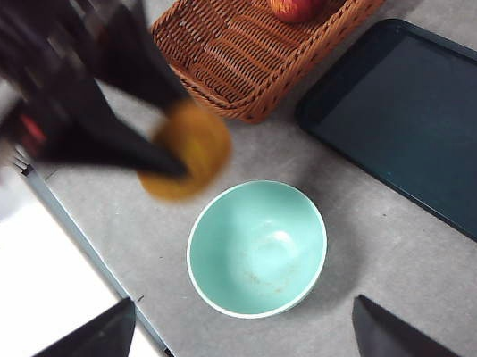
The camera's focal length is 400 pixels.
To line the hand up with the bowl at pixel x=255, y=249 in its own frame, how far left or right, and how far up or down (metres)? Right 0.01 metres, down 0.10 metres
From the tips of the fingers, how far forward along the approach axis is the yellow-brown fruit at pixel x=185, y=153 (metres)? Roughly 0.11 metres
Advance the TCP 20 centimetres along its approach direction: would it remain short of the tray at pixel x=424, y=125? Yes
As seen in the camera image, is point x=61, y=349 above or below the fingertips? Below
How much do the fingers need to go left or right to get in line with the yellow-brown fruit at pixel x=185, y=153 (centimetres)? Left 3 centimetres
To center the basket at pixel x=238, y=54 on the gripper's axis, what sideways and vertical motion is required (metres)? Left 0.01 metres, up 0.07 metres
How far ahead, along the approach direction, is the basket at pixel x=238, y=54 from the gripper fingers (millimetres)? Roughly 417 millimetres
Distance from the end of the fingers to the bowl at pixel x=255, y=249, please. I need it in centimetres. Roughly 26 centimetres
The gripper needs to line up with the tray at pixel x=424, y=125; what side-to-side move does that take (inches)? Right 7 inches
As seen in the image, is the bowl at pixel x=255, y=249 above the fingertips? Yes
